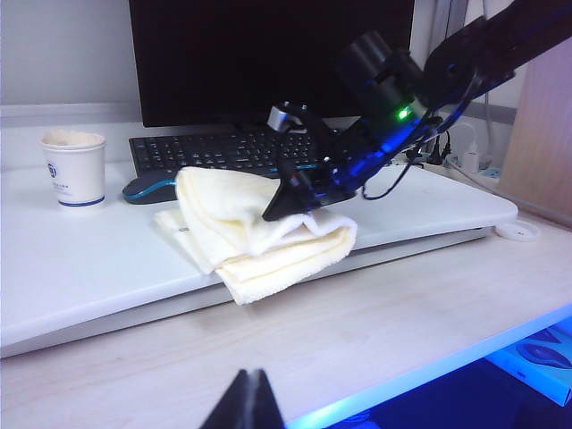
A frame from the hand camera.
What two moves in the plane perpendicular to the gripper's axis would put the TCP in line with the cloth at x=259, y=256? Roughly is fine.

28 mm left, then 158 mm down

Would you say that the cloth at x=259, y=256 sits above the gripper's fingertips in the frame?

yes

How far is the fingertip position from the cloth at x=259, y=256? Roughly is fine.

approx. 320 mm

